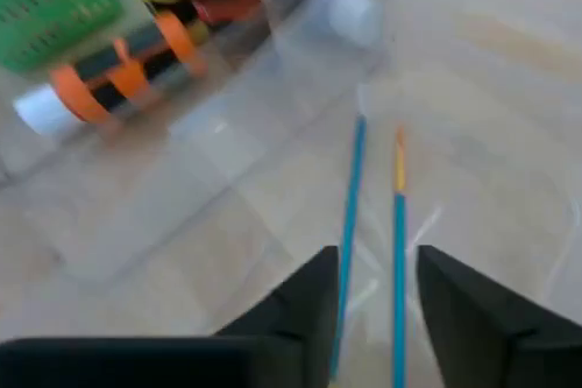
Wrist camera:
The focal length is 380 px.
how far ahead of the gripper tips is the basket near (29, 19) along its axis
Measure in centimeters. 16.9 centimeters
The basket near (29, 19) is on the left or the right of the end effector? left
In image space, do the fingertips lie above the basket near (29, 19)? no
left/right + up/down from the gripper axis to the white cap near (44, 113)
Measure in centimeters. 17.5 centimeters left / 2.5 centimeters up
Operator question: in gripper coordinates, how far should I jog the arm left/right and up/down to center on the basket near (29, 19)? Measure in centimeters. 21.2 centimeters left / 7.7 centimeters up
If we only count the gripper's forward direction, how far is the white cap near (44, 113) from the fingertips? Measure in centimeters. 11.3 centimeters
